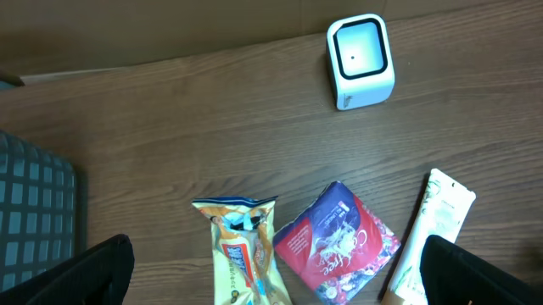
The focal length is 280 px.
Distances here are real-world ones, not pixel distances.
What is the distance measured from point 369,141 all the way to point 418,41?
213 millimetres

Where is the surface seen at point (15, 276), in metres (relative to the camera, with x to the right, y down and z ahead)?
(-0.307, 0.148, 0.327)

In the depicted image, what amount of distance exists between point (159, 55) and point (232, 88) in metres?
0.181

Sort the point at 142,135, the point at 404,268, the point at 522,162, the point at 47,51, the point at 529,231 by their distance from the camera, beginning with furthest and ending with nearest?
the point at 47,51, the point at 142,135, the point at 522,162, the point at 529,231, the point at 404,268

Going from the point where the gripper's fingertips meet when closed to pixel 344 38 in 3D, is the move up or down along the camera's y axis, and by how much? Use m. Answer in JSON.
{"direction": "up", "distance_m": 0.207}

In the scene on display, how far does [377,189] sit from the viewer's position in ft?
1.417

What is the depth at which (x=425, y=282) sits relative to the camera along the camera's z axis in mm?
85

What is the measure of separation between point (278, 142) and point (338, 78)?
0.142m

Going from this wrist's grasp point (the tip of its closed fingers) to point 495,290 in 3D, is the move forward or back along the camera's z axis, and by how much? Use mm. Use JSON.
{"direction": "back", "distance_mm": 36}

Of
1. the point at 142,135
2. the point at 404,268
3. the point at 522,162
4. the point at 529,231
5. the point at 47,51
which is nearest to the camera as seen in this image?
the point at 404,268

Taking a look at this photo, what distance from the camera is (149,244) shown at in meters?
0.455

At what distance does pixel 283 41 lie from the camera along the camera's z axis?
52.6 centimetres

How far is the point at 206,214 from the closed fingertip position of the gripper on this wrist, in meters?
0.316

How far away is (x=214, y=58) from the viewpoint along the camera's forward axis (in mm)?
536

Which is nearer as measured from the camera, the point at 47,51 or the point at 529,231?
the point at 529,231

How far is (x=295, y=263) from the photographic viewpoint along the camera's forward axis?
0.368 metres

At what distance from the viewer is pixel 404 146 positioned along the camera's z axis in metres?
0.445

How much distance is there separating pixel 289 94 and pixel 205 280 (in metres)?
0.339

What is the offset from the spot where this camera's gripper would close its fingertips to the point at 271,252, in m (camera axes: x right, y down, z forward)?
(0.000, 0.110, 0.299)

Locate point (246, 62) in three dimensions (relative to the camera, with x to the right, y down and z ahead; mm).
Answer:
(-49, -173, 524)

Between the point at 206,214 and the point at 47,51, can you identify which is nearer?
the point at 206,214

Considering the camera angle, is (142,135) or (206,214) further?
(142,135)

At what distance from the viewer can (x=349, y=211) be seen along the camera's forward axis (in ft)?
1.223

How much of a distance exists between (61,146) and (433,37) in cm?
72.4

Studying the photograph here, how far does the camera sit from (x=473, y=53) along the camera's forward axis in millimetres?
471

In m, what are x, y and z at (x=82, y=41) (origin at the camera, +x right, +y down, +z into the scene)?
(-0.364, -0.213, 0.523)

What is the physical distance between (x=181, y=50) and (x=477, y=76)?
541 millimetres
